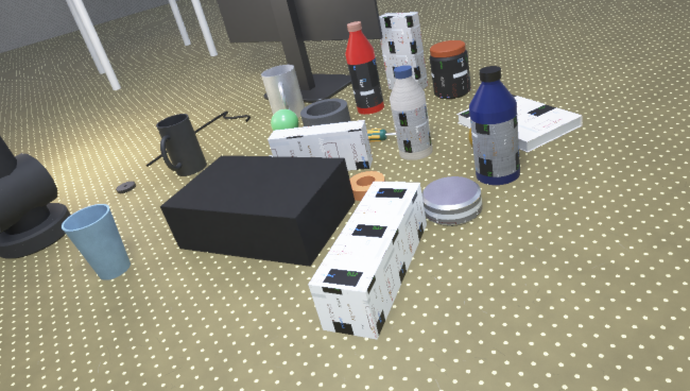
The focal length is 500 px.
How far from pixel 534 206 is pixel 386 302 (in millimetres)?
271

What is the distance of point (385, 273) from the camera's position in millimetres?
581

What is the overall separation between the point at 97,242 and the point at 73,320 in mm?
110

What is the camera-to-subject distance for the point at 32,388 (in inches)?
24.29

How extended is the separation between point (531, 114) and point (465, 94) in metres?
0.208

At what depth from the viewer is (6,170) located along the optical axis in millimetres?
864

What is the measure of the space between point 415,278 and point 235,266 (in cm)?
27.0

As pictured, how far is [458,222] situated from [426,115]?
0.242 m

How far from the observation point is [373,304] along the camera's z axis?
550 millimetres

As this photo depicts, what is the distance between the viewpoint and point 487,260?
2.084 feet

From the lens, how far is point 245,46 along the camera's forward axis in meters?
1.970

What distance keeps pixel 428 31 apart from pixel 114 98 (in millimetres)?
1082

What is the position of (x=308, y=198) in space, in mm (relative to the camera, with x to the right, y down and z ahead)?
(-50, 3, 694)

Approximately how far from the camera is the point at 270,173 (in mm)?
783

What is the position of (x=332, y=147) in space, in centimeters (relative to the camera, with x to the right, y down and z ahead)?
(-2.2, -8.6, 89.2)

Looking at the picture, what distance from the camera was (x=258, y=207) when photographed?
701 mm

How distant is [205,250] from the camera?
783mm

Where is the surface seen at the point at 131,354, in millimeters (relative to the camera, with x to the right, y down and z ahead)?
(-264, 196, 630)
